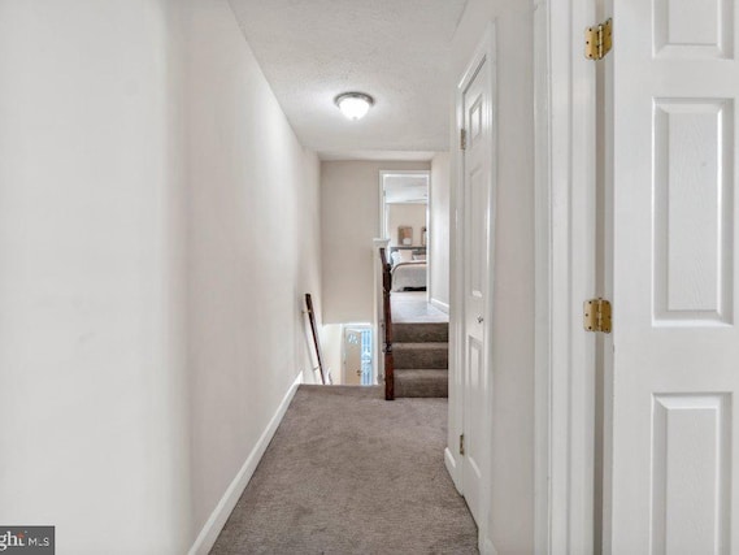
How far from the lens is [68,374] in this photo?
0.89 meters

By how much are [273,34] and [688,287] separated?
2.28 m

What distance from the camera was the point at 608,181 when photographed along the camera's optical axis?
102 centimetres

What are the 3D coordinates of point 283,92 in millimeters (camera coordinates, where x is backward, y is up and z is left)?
(-2919, 1387, 640)

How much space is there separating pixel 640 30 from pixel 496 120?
0.50m

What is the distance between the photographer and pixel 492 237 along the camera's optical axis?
1463 mm

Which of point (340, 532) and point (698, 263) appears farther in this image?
point (340, 532)

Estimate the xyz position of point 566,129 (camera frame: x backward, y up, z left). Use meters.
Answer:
(-1.06, 0.41, -0.55)

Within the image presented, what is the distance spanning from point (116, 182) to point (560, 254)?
4.02ft

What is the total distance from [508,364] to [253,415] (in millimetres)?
1579

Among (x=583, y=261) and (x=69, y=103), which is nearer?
(x=69, y=103)

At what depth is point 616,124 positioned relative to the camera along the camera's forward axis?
1.00 m

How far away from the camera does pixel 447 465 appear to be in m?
2.18

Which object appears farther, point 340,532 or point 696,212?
point 340,532

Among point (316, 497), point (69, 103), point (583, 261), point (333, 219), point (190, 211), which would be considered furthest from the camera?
point (333, 219)

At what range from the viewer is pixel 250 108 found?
2.32 m

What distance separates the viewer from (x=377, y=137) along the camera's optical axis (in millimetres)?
4019

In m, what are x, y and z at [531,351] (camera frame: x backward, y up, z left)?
(-1.21, -0.24, -0.52)

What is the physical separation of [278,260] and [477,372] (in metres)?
1.98

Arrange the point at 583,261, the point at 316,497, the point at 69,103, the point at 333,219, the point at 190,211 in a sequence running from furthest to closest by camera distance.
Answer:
the point at 333,219 > the point at 316,497 > the point at 190,211 > the point at 583,261 > the point at 69,103

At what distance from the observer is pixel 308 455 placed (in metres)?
2.39

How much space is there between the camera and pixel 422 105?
10.4 ft
